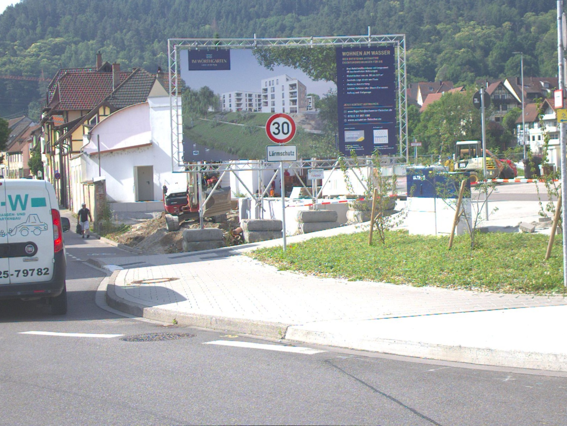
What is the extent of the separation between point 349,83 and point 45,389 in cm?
2510

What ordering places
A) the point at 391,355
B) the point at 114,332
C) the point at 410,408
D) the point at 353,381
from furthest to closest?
the point at 114,332, the point at 391,355, the point at 353,381, the point at 410,408

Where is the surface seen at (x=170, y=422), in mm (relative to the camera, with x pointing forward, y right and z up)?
(7959, -741, -1363)

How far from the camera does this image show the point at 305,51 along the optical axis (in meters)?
33.4

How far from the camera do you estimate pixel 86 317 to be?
15559 millimetres

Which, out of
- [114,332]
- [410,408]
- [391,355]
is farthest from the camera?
[114,332]

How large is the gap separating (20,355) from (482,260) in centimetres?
742

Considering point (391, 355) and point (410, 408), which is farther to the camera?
point (391, 355)

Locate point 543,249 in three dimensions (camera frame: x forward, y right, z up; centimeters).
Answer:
(1776, 379, -53)

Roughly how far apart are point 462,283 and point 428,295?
88 centimetres

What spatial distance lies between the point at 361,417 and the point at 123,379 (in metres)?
2.49

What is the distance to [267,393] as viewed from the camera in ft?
29.9

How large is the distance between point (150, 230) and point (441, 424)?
41088 millimetres

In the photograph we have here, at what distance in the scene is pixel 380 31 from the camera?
1324 inches

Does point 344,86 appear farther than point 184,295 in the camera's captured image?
Yes

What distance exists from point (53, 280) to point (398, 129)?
64.5 feet

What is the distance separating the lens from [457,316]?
12.4 meters

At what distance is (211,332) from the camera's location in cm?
1300

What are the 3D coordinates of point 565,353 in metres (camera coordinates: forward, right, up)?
(9.72, 2.25, -1.11)

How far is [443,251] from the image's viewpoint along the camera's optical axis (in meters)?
18.6

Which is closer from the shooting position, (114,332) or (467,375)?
(467,375)

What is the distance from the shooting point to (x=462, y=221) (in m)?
22.2

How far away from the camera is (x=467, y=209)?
22031mm
